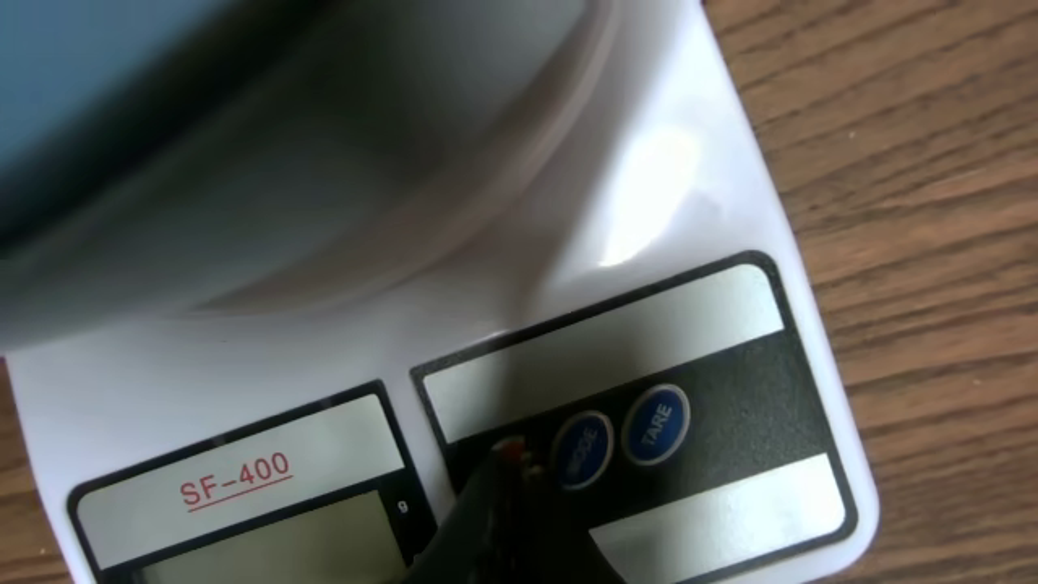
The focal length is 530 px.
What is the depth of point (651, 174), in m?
0.095
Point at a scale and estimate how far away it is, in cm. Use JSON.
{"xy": [257, 445], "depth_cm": 10.0}
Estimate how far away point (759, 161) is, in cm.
9.5
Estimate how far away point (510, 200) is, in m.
0.096
